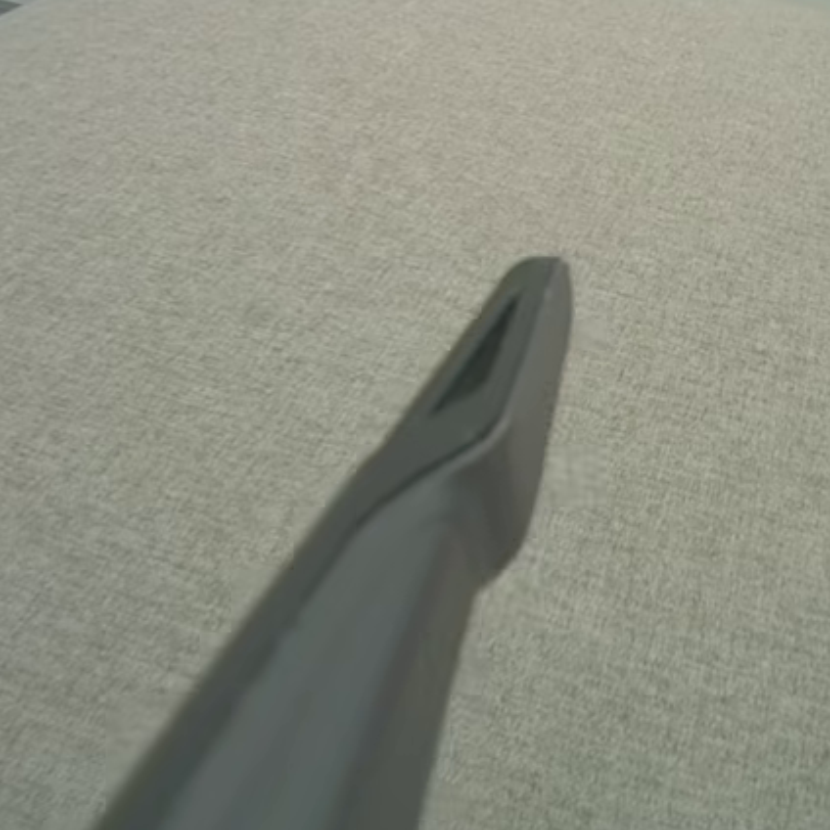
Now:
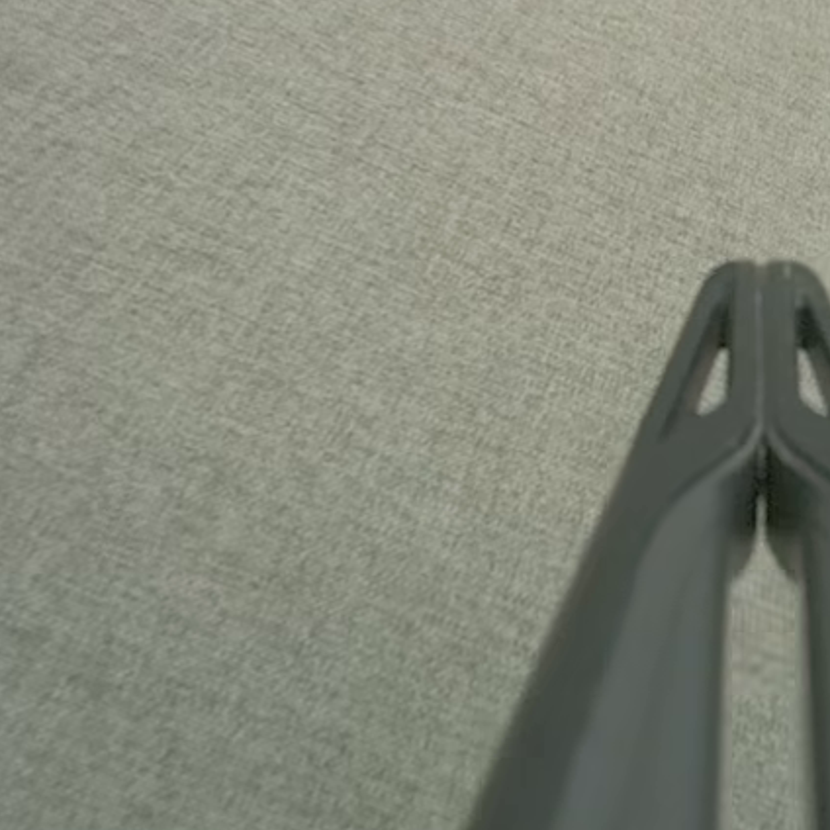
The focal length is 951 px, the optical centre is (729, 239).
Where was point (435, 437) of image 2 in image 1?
[583, 544]
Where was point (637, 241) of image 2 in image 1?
[727, 375]
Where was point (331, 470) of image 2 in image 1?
[508, 576]
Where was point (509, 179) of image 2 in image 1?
[621, 339]
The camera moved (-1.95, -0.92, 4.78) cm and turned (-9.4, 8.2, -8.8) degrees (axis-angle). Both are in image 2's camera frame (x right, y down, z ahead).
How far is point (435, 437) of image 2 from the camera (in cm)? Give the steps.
In image 1: (583, 544)
Lens distortion: small
Corrected for the turn = (583, 544) rotated by (9.4, -8.2, 8.8) degrees = (414, 351)
Parallax in y = 351 - 437 = -86 px
Pixels from centre = 351 - 239 = 112 px
Depth = (focal length * move down - pixels from centre * move ahead) / parallax = (951 * (-0.92) - 112 * 4.78) / (-86) = (-874.92 - 535.36) / (-86) = -1410.28 / (-86) = 16.4 cm
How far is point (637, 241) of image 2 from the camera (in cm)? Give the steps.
In image 1: (727, 375)
Lens distortion: small
Corrected for the turn = (727, 375) rotated by (9.4, -8.2, 8.8) degrees = (582, 207)
Parallax in x = 582 - 637 = -55 px
Pixels from centre = 582 - 729 = -147 px
Depth = (focal length * move right - pixels from centre * move ahead) / parallax = (951 * (-1.95) - (-147) * 4.78) / (-55) = (-1854.45 - (-702.66)) / (-55) = -1151.79 / (-55) = 20.9 cm
